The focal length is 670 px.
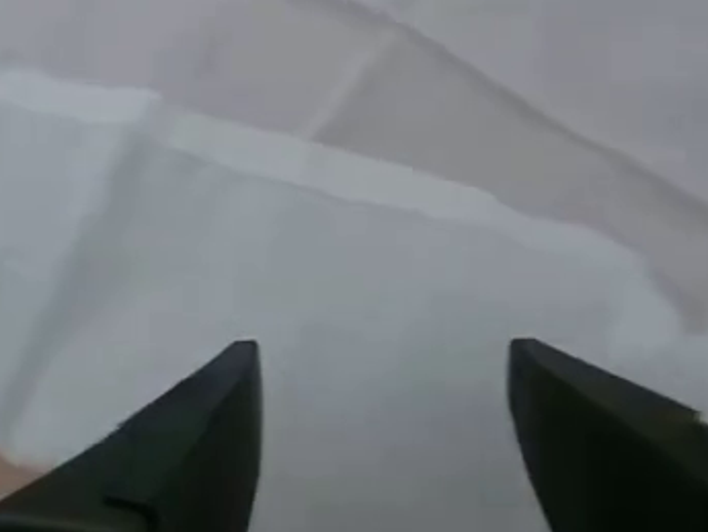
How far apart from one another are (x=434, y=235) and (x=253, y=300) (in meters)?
0.046

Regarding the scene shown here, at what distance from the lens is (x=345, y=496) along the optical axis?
0.137 m

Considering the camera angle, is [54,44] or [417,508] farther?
[54,44]

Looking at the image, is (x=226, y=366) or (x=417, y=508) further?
(x=417, y=508)

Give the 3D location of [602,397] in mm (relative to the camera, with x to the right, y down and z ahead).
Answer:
(30, 16, 82)

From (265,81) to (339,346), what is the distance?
0.075 meters

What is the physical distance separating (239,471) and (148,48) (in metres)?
0.130

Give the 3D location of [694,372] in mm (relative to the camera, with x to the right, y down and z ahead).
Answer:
(76, 24, 152)

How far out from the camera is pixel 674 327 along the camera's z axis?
0.154 metres

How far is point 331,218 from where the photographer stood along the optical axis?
16.2 centimetres

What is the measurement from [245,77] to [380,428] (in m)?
0.097

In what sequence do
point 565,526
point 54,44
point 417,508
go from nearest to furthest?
point 565,526 → point 417,508 → point 54,44

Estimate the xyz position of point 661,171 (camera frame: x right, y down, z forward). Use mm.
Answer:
(79, -24, 175)

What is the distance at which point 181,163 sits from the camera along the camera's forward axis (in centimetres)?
16.4

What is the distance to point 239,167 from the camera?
16.5 centimetres

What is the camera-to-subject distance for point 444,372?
0.489 feet

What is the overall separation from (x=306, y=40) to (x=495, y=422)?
0.364 feet

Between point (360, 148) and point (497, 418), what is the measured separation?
2.88 inches

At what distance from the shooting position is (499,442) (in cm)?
14.4

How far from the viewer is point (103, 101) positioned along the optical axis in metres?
0.169

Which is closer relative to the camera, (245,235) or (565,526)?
(565,526)

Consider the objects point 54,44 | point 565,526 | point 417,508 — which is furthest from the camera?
point 54,44

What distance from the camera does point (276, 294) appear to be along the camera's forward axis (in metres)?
0.153
